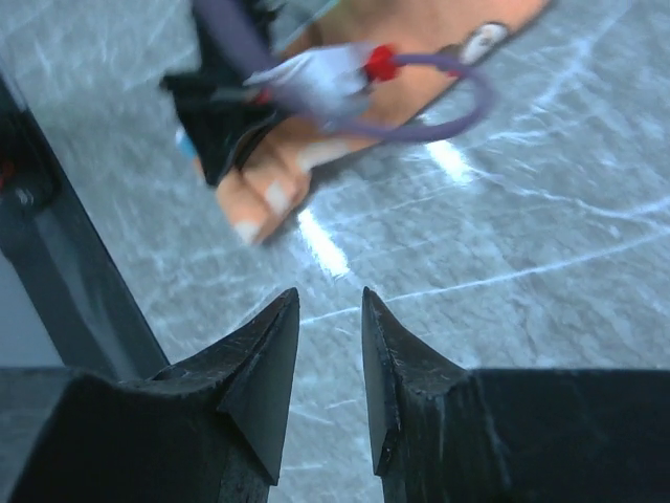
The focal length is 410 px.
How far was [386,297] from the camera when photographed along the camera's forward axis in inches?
13.50

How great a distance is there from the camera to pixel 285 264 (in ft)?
1.219

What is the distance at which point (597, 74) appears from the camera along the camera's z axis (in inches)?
11.69

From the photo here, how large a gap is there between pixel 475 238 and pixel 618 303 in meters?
0.108

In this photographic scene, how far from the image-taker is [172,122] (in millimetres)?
413

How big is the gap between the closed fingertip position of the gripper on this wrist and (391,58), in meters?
0.191

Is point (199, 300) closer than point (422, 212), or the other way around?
point (422, 212)

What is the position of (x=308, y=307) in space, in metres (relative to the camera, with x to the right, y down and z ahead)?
(-0.031, 0.051, 0.364)

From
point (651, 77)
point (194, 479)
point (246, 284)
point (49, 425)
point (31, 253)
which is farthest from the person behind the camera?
point (31, 253)

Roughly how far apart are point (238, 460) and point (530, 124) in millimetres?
316

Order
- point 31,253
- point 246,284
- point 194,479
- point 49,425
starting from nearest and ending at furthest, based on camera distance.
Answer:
1. point 49,425
2. point 194,479
3. point 246,284
4. point 31,253

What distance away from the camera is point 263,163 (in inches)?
14.01

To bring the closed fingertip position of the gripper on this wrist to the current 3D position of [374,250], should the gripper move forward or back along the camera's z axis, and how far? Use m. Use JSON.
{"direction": "forward", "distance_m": 0.197}

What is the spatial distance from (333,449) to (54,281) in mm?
357

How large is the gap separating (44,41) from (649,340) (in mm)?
663

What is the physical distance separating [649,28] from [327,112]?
0.237m

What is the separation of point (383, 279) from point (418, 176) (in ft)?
0.292

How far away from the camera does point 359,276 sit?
0.350m

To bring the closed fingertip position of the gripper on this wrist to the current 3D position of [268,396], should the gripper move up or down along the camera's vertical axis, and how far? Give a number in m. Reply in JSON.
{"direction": "down", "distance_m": 0.017}

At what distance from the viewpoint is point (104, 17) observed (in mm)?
443

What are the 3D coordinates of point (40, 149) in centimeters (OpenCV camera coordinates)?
(-34.6, -11.4, 46.5)

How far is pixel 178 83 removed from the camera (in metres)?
0.298

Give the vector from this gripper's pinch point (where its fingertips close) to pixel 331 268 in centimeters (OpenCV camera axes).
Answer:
(-0.5, -0.2, 20.9)

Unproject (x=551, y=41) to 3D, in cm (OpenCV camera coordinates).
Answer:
(15.7, -15.6, 30.7)

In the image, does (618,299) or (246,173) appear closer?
(618,299)

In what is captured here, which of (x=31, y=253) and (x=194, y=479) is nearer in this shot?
(x=194, y=479)

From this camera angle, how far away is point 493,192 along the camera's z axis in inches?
12.52
